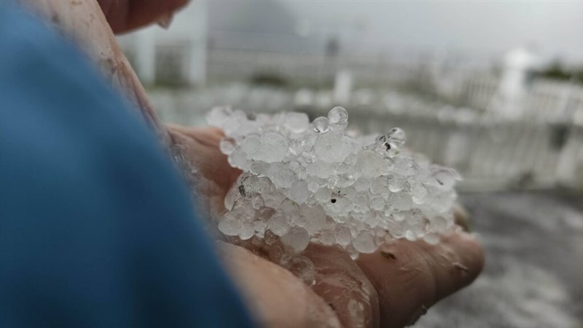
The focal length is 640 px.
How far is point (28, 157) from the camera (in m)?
0.132
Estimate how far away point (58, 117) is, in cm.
13.4
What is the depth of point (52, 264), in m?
0.132
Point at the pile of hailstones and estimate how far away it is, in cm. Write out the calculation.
Pixel: (329, 183)
Endpoints: (229, 161), (452, 209)
Size in pixels = √((452 − 229)² + (209 − 161)²) = 228 px
Actual size ≈ 7.5 cm
Depth = focal length × actual size / size in pixels = 640 × 7.5 / 228 = 21.1 cm
